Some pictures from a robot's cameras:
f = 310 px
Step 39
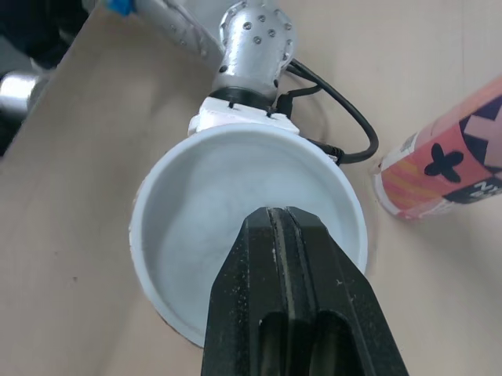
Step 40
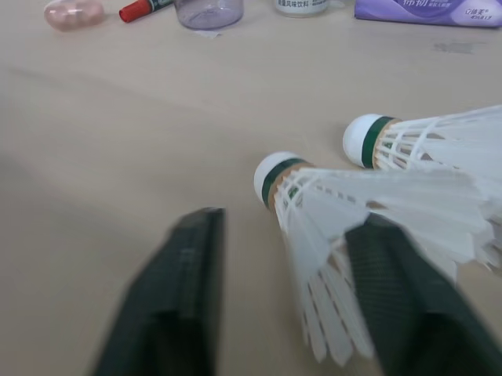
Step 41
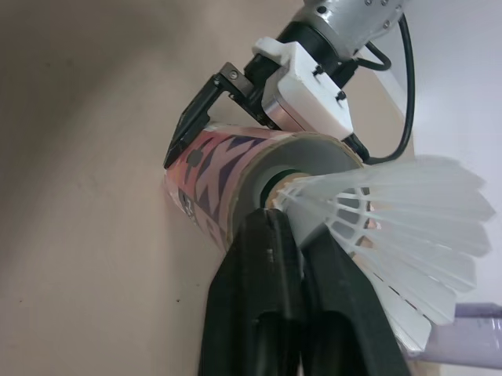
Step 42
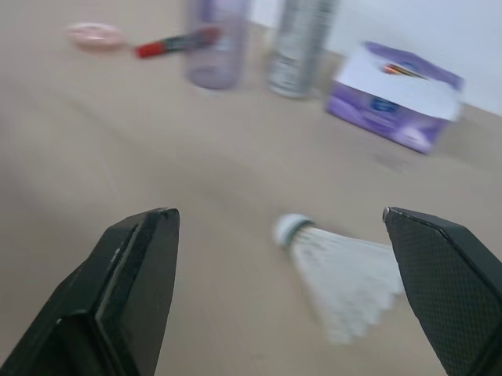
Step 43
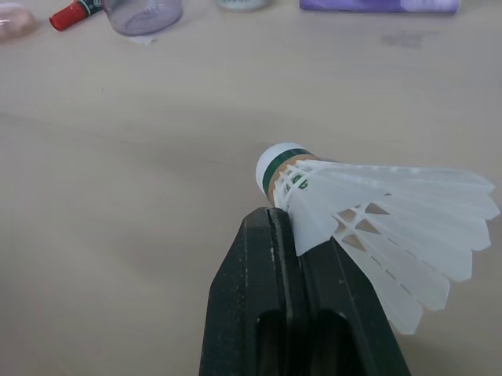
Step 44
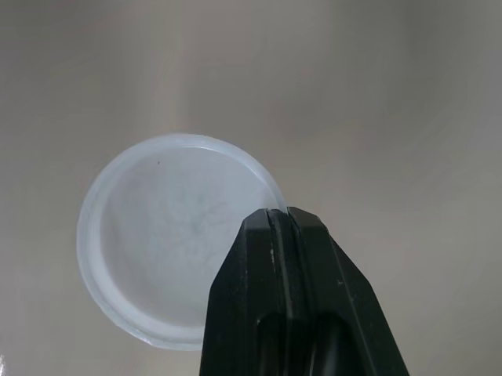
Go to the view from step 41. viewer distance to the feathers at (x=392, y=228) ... 10cm
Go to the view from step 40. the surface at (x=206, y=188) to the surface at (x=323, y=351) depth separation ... 6cm
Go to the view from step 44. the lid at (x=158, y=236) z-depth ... 10cm
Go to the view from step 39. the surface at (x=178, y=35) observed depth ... 23cm
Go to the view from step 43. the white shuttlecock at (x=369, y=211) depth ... 10cm
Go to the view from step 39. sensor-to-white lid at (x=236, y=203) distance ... 11cm
